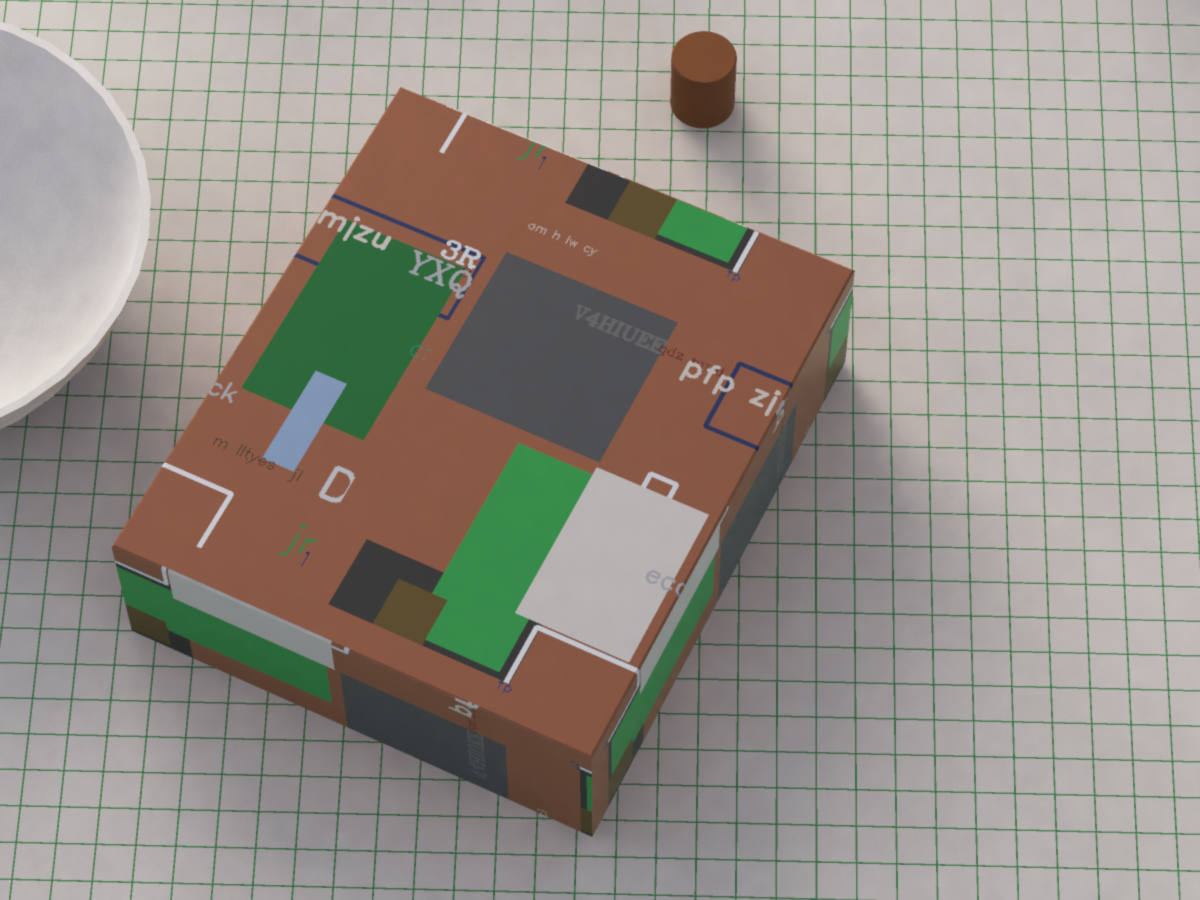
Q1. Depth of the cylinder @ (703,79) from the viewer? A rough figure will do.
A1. About 132 cm

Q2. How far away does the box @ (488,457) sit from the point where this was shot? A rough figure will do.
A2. About 120 cm

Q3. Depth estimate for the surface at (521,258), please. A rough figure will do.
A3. About 124 cm

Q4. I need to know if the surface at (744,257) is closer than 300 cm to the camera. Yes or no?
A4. Yes

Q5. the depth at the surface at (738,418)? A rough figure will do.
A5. About 121 cm

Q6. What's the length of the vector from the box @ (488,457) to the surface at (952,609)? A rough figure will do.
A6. About 17 cm

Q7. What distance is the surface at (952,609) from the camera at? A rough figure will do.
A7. About 124 cm

